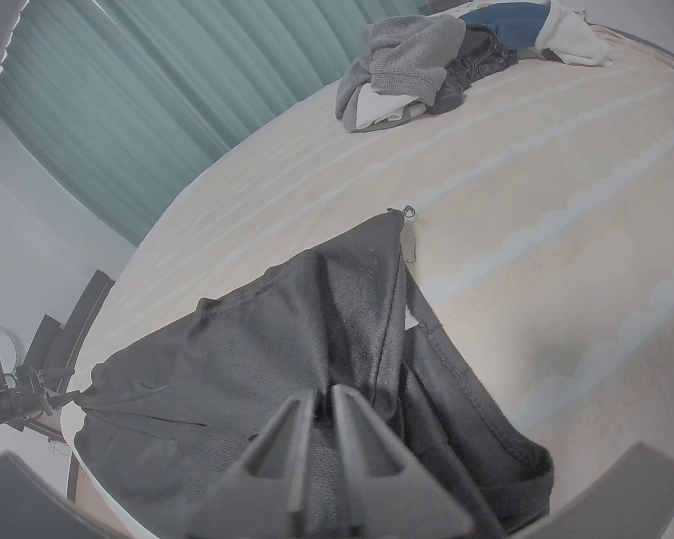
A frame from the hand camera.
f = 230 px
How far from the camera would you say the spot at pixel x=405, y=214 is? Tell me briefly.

The distance from the camera to the spot at pixel x=405, y=214 is 16.7 cm.

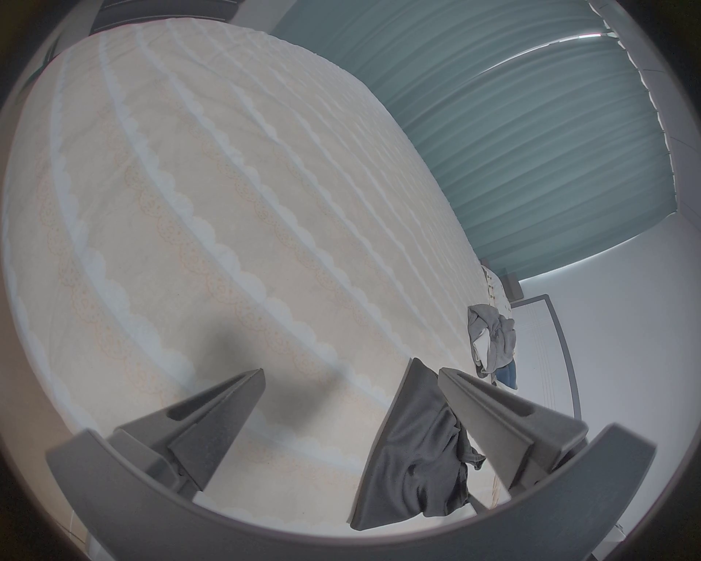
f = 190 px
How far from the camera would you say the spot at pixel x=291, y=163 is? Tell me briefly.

The distance from the camera to the spot at pixel x=291, y=163 is 20.6 cm.

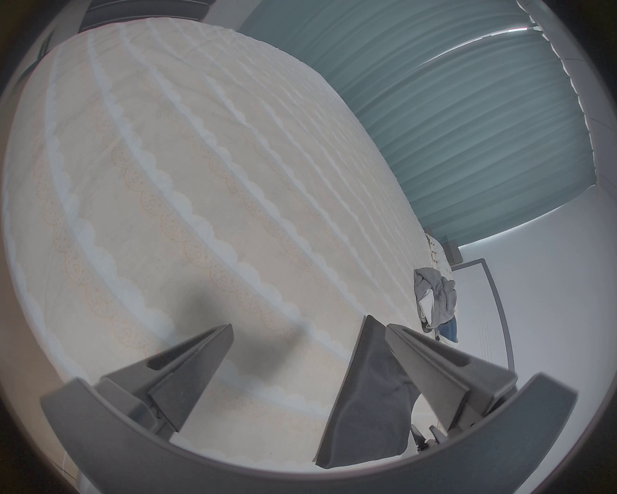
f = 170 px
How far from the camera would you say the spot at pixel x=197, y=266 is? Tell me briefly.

The distance from the camera to the spot at pixel x=197, y=266 is 11.7 cm.

